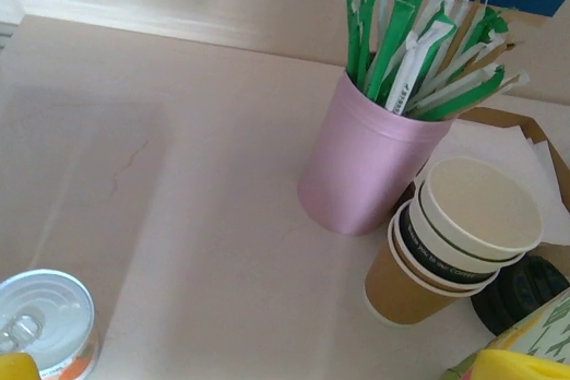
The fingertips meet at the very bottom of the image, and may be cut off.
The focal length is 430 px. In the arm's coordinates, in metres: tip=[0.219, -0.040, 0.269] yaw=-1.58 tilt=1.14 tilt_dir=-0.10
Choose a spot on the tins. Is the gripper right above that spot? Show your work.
Tins: pixel (34, 323)
Spot straight below the gripper: below the picture
Error right in the picture ≈ -0.112 m
Error up in the picture ≈ 0.093 m
Picture right, in the arm's axes = (cos(yaw), sin(yaw)) = (cos(-1.58), sin(-1.58)) = (-0.009, -1.000)
Picture up, in the arm's axes = (-sin(yaw), cos(yaw)) = (1.000, -0.009)
Move = error right × picture right + error up × picture up = -0.112 × (-0.009, -1.000) + 0.093 × (1.000, -0.009) = (0.094, 0.111) m
New position = tip + move = (0.219, -0.040) + (0.094, 0.111) = (0.313, 0.071) m
Distance to move = √(0.094² + 0.111²) = 0.145 m
Lined up (within 0.02 m)? 0.145 ≥ 0.02, so no
